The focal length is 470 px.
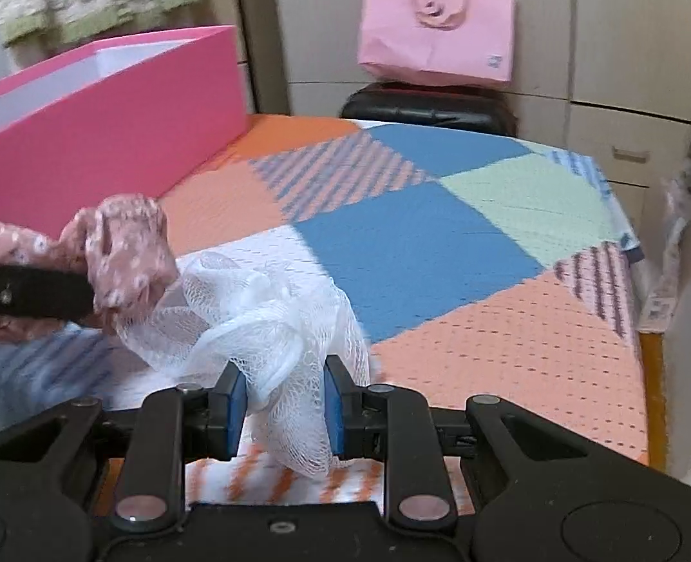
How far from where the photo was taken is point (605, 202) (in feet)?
1.107

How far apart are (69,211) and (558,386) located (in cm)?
30.1

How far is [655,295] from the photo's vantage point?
1.035 metres

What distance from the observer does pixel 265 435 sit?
13.9cm

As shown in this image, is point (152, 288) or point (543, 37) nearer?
point (152, 288)

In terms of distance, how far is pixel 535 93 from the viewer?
1002mm

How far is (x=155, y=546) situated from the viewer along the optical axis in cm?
4.8

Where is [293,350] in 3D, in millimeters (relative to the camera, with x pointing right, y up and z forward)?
(-15, -20, 136)

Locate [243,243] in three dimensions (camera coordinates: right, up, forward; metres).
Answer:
(-0.065, 0.024, 0.302)

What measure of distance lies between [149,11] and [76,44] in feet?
0.699

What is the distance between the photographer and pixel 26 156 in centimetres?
23.1

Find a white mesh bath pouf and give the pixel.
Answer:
(263, 324)

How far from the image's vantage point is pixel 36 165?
24.0 centimetres

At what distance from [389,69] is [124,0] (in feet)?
2.216

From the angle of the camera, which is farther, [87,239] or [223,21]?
[223,21]

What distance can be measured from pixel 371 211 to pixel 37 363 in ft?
0.753

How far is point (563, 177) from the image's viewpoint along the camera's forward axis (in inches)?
14.30

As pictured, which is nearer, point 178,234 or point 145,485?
point 145,485
